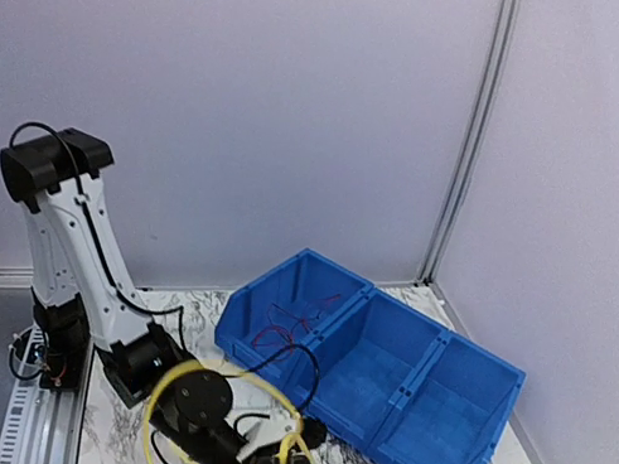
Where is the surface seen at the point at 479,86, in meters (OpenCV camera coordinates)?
(0.344, -0.294, 0.800)

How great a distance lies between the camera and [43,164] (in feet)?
1.16

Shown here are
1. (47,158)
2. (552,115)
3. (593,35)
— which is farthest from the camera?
(552,115)

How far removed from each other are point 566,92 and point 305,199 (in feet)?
1.73

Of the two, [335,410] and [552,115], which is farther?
[552,115]

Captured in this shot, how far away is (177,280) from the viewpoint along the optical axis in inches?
35.08

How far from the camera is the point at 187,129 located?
0.73 m

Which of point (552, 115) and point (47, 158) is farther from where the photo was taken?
point (552, 115)

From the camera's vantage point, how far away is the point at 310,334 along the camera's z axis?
2.048 feet

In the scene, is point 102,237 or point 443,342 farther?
point 443,342

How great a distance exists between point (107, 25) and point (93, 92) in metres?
0.12

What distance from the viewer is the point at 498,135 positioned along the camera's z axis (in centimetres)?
77.5

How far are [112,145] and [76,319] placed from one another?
1.033ft

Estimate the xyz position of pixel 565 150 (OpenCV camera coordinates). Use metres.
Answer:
(0.411, -0.133, 0.609)

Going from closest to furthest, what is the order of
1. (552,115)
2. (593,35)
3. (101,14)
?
(593,35), (101,14), (552,115)

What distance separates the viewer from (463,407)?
67.9cm

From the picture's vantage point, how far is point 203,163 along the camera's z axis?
2.539ft

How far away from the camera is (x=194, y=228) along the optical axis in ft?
2.76

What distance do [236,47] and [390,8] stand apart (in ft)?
0.90

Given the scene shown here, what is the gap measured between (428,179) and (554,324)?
405 mm

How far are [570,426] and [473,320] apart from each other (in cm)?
32.5

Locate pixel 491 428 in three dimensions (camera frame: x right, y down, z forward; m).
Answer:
(0.280, 0.292, 0.575)

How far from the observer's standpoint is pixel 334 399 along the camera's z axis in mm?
662
